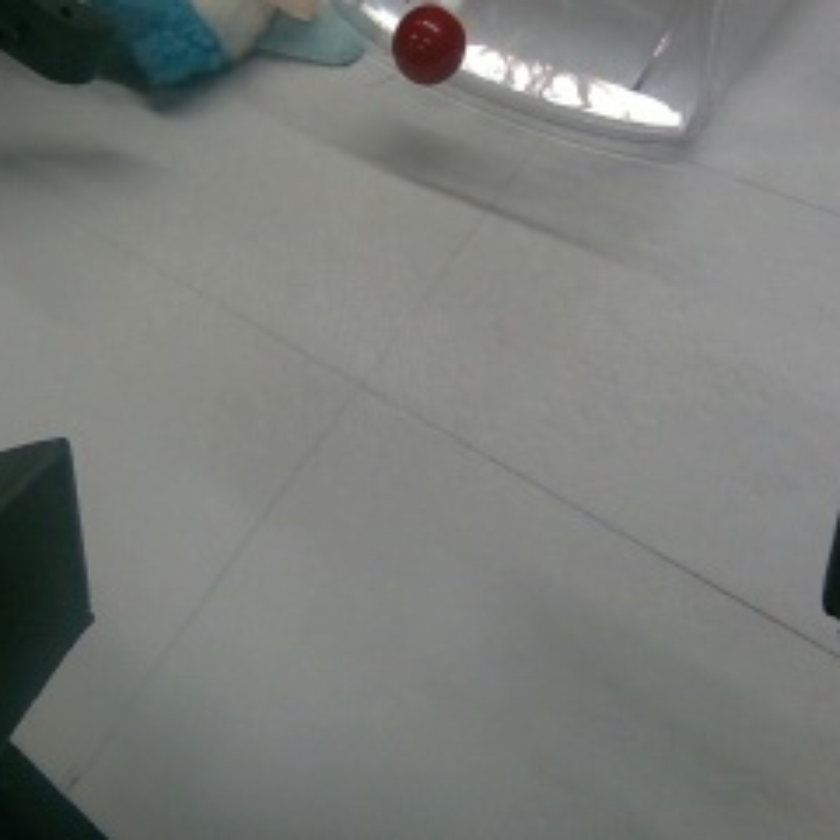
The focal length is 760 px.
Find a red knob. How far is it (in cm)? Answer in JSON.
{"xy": [428, 43], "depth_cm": 17.5}
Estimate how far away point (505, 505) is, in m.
0.165
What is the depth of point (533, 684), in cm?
15.0
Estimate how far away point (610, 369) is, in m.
0.173
